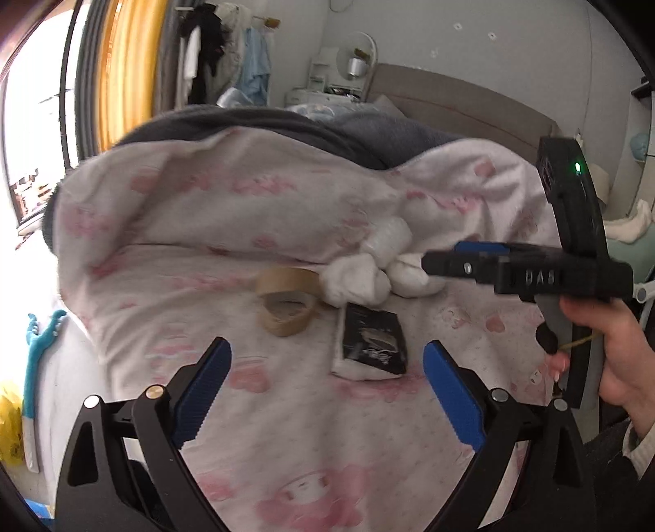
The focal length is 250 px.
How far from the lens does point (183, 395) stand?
69 millimetres

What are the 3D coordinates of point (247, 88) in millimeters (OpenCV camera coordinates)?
(-590, -1377, 1461)

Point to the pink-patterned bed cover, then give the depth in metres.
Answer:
[287,450], 0.125 metres

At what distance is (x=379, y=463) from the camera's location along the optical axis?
12.5 cm

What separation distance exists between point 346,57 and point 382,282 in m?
2.572

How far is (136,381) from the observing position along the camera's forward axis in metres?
0.147

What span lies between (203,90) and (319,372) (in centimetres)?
182.5

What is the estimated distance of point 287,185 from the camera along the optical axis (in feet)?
0.907

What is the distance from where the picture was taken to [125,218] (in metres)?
0.215

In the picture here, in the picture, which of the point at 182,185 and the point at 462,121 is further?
the point at 462,121

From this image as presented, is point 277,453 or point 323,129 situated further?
point 323,129

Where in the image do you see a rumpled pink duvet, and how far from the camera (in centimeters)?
(266, 197), 26.8 centimeters

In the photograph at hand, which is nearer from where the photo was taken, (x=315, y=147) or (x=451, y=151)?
(x=451, y=151)

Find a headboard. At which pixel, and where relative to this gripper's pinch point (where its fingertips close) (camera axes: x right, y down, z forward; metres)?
(450, 111), offset (0.895, -1.179, 1.239)

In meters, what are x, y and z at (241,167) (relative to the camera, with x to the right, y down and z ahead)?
(-0.101, -0.124, 0.274)

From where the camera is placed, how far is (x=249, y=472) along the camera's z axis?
0.110m

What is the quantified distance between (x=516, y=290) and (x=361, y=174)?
268 millimetres

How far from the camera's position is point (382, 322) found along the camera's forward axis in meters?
0.211

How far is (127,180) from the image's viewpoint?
19.0 centimetres

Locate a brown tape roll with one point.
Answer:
(287, 305)

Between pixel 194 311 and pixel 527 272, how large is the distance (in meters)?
0.251

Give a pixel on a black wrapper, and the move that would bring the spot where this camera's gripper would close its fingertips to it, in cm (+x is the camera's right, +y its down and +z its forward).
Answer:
(371, 342), offset (3.4, 1.8, 4.8)
